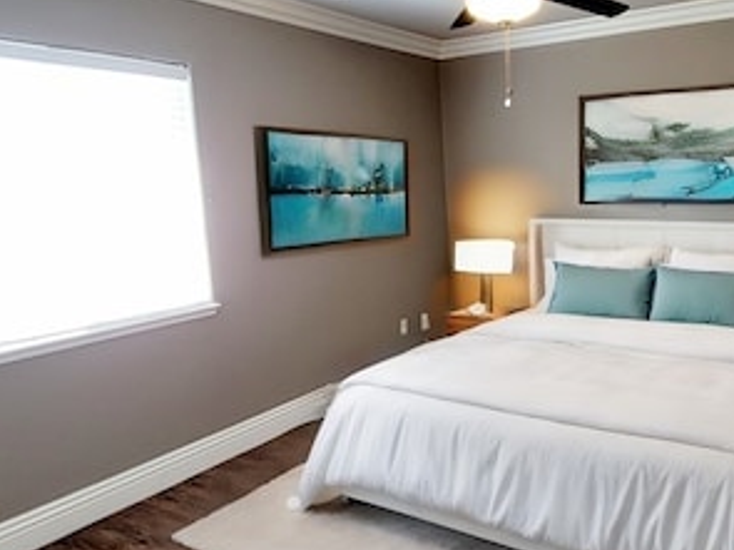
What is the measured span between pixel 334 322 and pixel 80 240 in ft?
5.26

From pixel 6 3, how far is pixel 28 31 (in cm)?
12

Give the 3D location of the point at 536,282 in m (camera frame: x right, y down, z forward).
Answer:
(1.27, 0.05, 4.58)

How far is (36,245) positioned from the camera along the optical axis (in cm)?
320

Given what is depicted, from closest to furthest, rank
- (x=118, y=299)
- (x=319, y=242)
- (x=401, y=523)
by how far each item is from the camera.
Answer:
1. (x=401, y=523)
2. (x=118, y=299)
3. (x=319, y=242)

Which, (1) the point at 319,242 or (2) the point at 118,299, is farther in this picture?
(1) the point at 319,242

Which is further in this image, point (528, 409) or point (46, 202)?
point (46, 202)

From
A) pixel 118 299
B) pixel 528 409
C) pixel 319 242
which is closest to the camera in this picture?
pixel 528 409

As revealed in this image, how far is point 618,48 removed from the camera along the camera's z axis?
402 centimetres

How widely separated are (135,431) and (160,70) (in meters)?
1.78

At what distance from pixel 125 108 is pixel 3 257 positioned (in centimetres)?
88

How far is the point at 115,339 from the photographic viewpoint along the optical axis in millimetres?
3408

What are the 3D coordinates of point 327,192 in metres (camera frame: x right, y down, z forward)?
(-0.20, -0.53, 4.25)

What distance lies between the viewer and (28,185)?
316 centimetres

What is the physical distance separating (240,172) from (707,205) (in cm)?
284

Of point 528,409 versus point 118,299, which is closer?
point 528,409

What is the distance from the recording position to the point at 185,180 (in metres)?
3.65

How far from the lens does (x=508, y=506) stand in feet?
7.71

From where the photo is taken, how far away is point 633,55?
3961mm

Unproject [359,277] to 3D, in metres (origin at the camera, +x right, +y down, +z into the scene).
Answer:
(0.00, 0.01, 4.54)

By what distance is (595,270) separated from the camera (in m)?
3.70

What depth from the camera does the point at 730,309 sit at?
315 centimetres

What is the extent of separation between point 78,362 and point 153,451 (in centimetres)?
61
